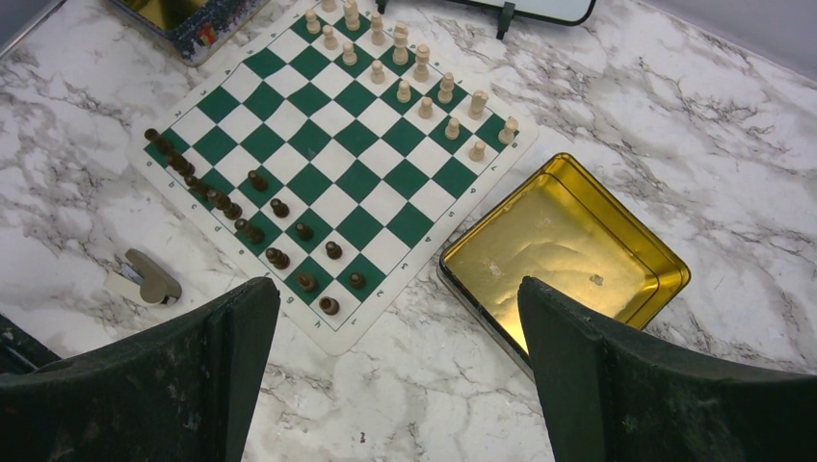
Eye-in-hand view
From this vantage point, how far off is the shallow square gold metal tin at pixel (560,235)? Reply in plain English. 439 mm or so.
With respect to the gripper, is the dark pawn at pixel (279,259) located on the left or on the right? Reply in plain English. Left, judging by the image.
Is the board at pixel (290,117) on the left or right of the gripper as seen in the photo? Reply in plain English. Left.
What advance is still needed to bring the fingertips level with the dark pawn at pixel (279,259)? Reply in plain English. Roughly 159 mm.
